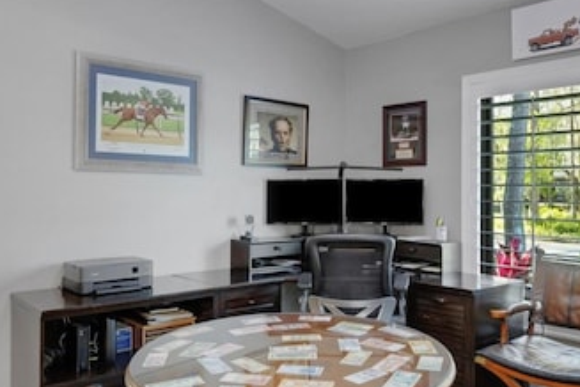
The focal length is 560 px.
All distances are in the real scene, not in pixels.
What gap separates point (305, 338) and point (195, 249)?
180 cm

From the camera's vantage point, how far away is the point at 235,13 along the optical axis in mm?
4141

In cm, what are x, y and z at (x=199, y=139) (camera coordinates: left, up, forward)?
(63, 38, 395)

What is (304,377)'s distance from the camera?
1.86m

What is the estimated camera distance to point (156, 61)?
3739 mm

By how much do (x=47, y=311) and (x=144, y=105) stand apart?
148 cm

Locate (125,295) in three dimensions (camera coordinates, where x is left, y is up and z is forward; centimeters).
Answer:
(89, -55, 309)

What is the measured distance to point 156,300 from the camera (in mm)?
3133

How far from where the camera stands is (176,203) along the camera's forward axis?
386 cm

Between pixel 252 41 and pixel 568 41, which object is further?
pixel 252 41

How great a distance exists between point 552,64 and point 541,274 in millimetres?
1327

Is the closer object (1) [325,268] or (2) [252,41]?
(1) [325,268]

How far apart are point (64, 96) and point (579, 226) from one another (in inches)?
126

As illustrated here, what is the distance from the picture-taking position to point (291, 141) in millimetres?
4520

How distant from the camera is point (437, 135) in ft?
13.8

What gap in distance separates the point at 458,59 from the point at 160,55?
211 cm

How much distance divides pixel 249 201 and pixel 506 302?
1930 mm

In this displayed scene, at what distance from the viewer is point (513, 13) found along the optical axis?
368 cm

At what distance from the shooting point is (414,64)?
436 cm

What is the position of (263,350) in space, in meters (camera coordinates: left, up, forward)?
(0.10, -0.59, 2.16)
